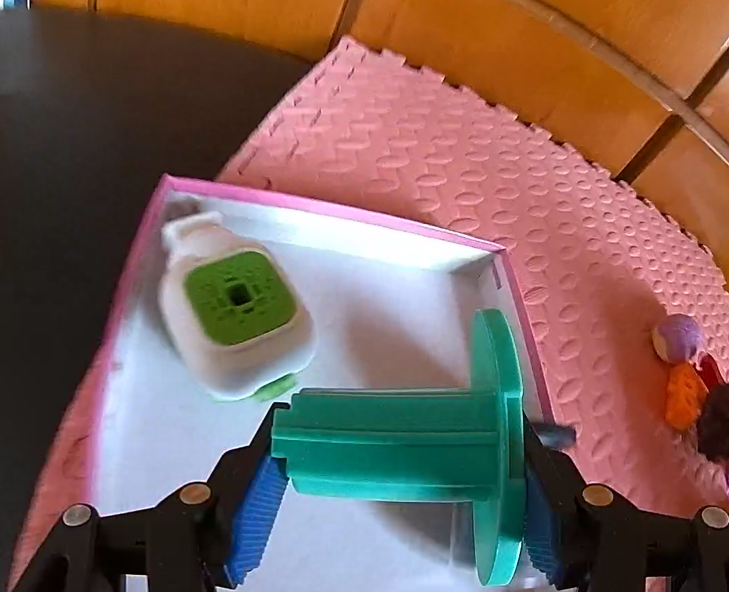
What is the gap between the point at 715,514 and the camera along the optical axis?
0.055 metres

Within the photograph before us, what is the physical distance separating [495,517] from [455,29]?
441mm

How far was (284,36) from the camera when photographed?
1.367 ft

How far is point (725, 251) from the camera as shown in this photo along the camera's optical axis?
1.497ft

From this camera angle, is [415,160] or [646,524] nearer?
[646,524]

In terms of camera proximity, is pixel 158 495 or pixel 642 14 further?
pixel 642 14

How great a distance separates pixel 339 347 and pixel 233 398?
0.067 m

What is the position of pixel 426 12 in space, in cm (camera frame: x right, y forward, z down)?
(5.9, 36.3, -29.5)

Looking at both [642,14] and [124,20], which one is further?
[124,20]

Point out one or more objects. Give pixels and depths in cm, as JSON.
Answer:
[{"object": "pink-edged box", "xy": [328, 212], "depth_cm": 20.5}]

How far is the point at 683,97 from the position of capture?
334mm

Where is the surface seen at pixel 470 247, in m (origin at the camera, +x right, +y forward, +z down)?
(0.059, 0.231, -0.027)

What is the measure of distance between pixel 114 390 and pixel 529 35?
17.97 inches

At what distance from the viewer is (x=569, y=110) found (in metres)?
0.403

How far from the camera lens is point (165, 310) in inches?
5.59

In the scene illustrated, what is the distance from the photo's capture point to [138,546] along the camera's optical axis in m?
0.064

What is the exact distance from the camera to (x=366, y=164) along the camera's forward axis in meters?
0.282

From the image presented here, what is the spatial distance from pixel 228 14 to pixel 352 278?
405 mm
